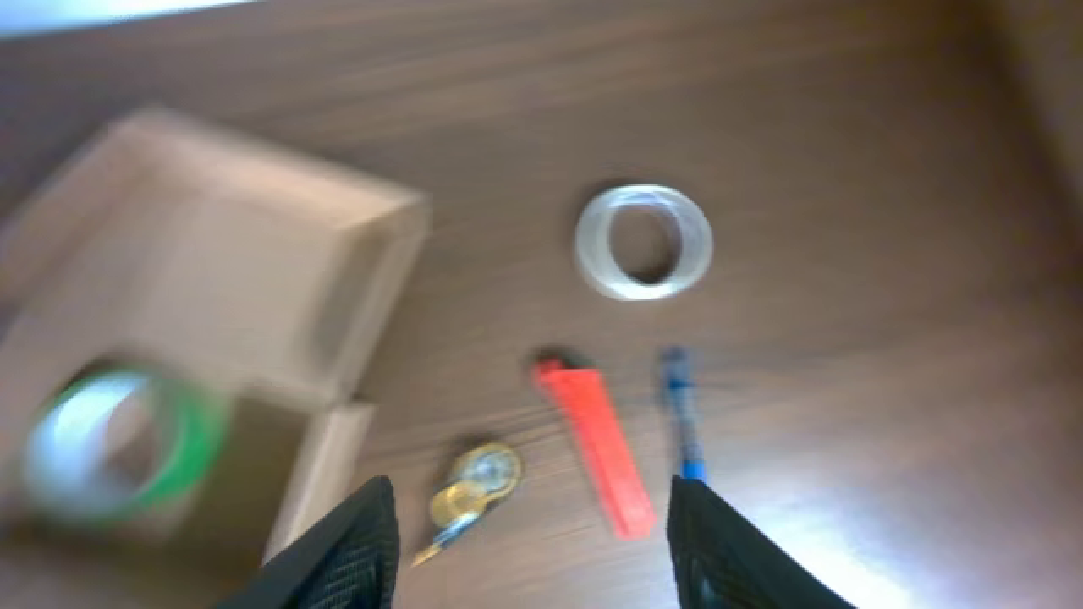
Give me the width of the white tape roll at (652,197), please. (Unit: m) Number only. 0.11
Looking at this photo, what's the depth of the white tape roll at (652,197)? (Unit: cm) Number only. 46
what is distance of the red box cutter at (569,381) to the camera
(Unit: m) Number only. 0.42
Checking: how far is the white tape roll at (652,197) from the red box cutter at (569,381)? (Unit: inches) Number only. 7
